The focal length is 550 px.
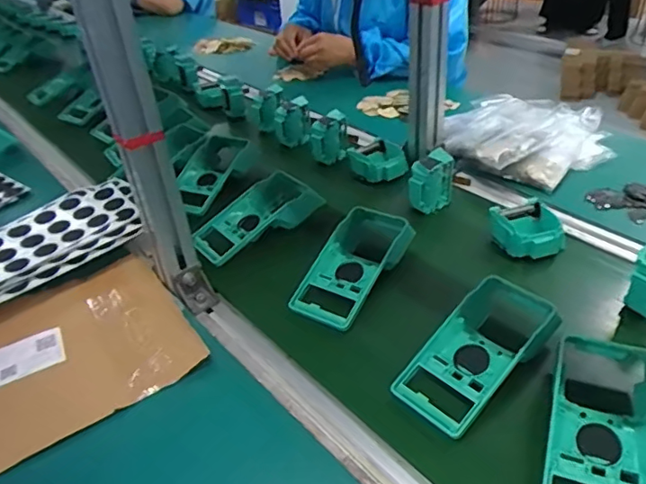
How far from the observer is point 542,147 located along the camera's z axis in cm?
82.9

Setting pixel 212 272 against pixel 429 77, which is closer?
pixel 212 272

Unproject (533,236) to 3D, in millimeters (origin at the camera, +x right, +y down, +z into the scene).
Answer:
(269, -7, 698)

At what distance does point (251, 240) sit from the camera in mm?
756

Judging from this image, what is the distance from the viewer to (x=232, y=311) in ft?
2.161

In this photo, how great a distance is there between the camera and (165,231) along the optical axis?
2.303ft

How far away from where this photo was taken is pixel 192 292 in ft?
2.163

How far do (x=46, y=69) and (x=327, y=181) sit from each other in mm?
775

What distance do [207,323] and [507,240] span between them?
15.51 inches

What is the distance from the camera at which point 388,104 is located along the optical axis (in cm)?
113.3

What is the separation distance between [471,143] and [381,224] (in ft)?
0.828

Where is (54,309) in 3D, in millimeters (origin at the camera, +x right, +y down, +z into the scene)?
(-321, 81, 656)

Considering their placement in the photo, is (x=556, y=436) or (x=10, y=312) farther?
(x=10, y=312)

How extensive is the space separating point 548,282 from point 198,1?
2.151m

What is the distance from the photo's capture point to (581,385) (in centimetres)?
53.9

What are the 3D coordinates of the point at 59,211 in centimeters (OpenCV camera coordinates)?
(-36.7, -4.2, 76.5)

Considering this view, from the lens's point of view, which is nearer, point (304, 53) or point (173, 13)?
point (304, 53)

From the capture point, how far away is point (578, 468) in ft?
1.457

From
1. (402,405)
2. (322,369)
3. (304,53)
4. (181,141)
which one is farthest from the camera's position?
(304,53)

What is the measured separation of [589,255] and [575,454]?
32.5cm

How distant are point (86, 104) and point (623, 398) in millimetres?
1160

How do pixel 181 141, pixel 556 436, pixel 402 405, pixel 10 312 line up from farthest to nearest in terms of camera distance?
pixel 181 141, pixel 10 312, pixel 402 405, pixel 556 436

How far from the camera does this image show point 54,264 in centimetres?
68.6
